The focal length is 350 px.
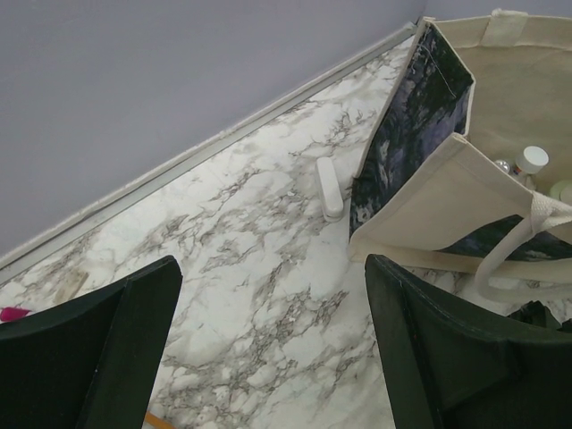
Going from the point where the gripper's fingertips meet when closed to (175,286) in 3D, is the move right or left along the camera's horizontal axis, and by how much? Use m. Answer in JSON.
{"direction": "left", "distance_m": 0.039}

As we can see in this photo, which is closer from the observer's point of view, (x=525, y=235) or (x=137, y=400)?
(x=137, y=400)

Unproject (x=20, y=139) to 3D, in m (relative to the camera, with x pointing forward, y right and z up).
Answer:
(0.421, -0.327, 0.096)

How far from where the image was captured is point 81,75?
1.359 feet

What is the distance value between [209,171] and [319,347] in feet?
1.109

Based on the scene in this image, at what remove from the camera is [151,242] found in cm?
54.1

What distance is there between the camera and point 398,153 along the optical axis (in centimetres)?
41.3

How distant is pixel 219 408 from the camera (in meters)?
0.442

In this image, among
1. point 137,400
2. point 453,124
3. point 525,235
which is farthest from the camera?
point 453,124

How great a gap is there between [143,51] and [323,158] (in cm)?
29.9

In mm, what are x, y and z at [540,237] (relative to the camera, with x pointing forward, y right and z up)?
(320, 231, -17)

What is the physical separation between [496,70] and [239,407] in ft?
1.654

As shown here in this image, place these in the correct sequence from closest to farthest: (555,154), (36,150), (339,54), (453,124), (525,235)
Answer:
(525,235) → (453,124) → (36,150) → (555,154) → (339,54)

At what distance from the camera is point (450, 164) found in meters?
0.293

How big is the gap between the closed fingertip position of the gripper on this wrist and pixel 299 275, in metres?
0.382

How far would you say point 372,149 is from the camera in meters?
0.502

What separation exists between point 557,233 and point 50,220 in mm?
646

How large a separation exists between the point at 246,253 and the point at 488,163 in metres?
0.361

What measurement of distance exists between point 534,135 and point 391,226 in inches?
9.46

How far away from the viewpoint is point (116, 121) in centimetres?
49.1

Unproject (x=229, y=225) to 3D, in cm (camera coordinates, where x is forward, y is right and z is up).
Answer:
(55.8, -9.5, -1.0)

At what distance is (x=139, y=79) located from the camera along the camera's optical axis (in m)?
0.468

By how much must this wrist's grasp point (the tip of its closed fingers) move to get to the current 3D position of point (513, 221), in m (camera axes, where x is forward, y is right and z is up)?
(0.173, 0.215, 0.017)

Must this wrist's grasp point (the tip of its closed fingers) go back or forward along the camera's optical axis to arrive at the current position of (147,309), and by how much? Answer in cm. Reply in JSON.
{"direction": "back", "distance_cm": 3.5}

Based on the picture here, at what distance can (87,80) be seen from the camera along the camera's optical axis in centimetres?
42.3

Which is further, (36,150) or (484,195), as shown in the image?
(36,150)

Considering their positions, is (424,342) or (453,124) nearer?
(424,342)
